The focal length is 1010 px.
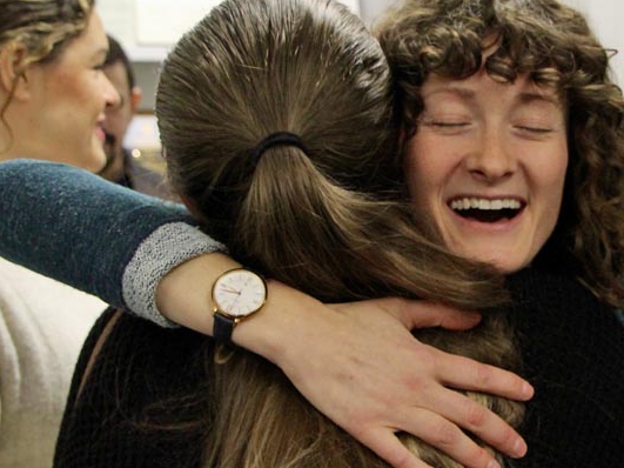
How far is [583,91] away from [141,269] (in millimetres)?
472

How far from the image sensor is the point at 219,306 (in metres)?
0.88

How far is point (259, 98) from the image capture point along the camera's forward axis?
86 centimetres

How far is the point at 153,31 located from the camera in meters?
2.80

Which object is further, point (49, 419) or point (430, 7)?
point (49, 419)

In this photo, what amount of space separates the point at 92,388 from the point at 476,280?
0.37 meters

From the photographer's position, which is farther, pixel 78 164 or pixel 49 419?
pixel 78 164

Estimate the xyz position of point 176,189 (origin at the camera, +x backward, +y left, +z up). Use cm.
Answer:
(-96, 13, 4)

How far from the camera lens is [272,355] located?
0.87 m

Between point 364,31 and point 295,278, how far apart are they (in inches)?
9.0

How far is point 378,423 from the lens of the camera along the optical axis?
842mm

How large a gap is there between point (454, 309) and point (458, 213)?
0.15m

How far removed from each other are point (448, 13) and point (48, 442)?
31.0 inches

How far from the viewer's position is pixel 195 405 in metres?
0.88

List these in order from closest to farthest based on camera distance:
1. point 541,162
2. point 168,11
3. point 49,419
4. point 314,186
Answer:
point 314,186, point 541,162, point 49,419, point 168,11

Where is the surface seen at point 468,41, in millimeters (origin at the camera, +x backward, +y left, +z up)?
(-964, -148, 182)

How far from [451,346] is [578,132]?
0.30 m

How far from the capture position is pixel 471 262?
0.92 meters

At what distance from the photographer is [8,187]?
1032 mm

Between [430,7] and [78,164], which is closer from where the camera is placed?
[430,7]

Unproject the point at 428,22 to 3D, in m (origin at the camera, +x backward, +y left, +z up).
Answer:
(-1.01, -0.12, 0.21)

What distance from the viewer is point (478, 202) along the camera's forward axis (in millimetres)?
1000

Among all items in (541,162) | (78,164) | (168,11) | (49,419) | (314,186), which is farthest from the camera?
(168,11)
